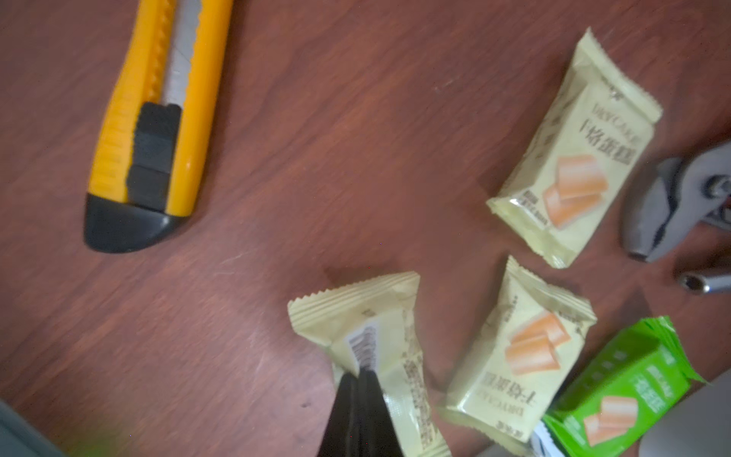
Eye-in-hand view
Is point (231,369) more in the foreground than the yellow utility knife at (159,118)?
no
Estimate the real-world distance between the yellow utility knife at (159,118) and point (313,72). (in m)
Around 0.059 m.
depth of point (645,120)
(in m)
Close to 0.112 m.
